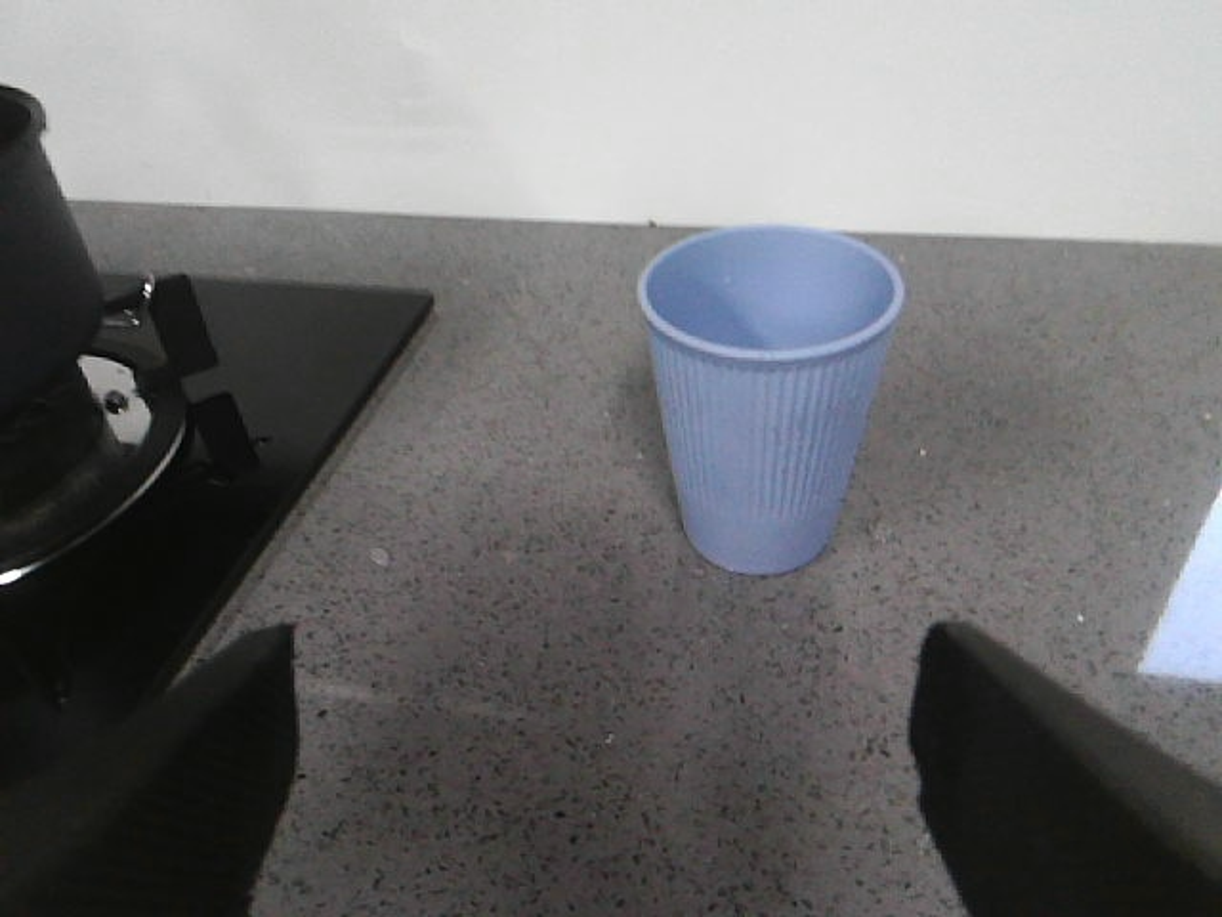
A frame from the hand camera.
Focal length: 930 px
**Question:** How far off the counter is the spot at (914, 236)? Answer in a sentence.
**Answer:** It's 0 mm up.

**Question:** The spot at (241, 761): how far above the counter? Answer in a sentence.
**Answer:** It's 180 mm up.

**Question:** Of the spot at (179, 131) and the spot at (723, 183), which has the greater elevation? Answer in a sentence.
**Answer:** The spot at (179, 131) is higher.

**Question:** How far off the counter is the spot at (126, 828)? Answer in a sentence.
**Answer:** Its height is 192 mm.

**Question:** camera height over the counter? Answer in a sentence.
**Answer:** It's 258 mm up.

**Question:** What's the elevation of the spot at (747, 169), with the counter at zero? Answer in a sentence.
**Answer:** Its height is 36 mm.

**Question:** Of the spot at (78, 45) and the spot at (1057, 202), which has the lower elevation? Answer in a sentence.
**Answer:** The spot at (1057, 202) is lower.

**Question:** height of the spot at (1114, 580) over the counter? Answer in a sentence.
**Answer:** It's 0 mm up.

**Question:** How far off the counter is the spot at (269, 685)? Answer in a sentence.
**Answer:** It's 179 mm up.

